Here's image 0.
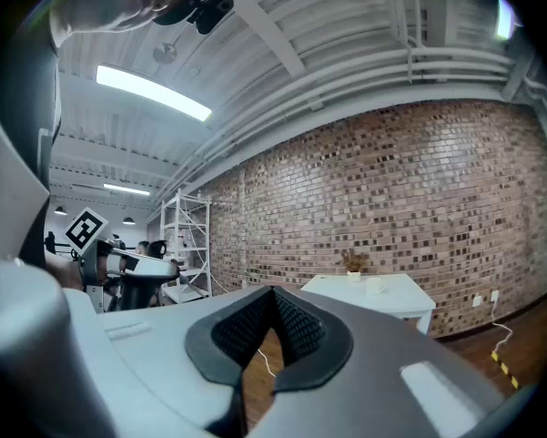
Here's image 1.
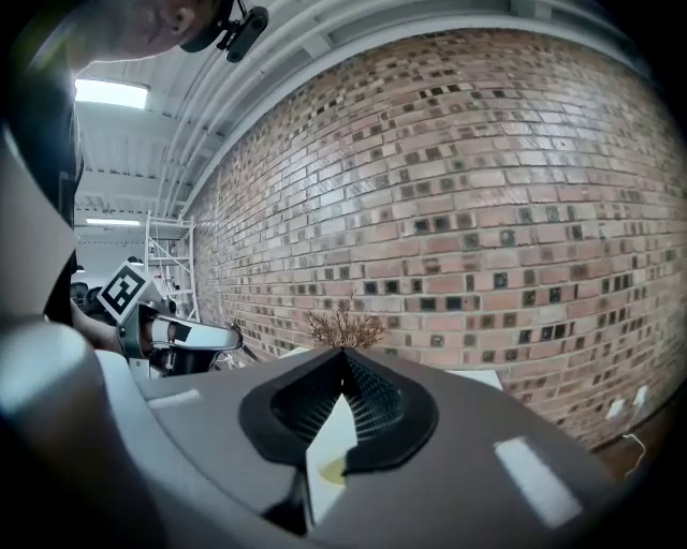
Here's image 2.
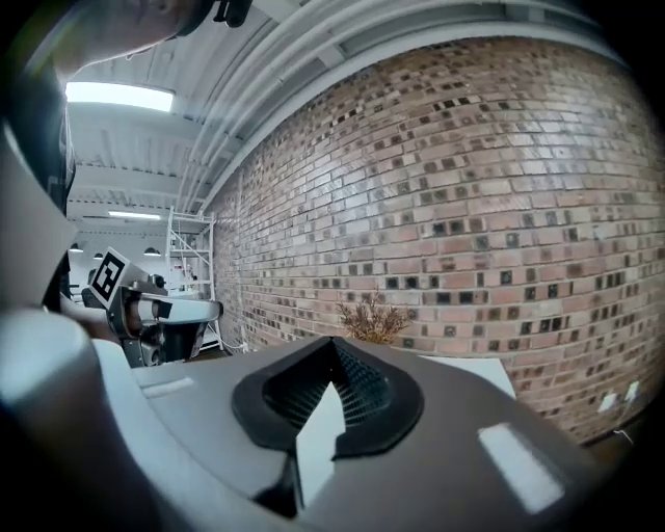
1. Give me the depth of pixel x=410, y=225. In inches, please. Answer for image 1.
19.0 in.
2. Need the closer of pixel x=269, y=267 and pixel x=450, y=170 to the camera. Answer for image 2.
Pixel x=450, y=170.
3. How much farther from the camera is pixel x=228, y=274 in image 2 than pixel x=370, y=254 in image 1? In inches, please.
39.6 in.
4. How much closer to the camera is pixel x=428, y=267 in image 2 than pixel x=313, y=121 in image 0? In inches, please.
37.1 in.
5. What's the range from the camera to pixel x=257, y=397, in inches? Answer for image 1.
2.0 in.
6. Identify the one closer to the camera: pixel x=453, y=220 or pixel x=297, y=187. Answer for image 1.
Pixel x=453, y=220.
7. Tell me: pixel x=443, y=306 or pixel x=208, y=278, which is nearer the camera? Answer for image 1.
Pixel x=443, y=306.
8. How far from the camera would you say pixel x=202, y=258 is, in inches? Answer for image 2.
76.3 in.
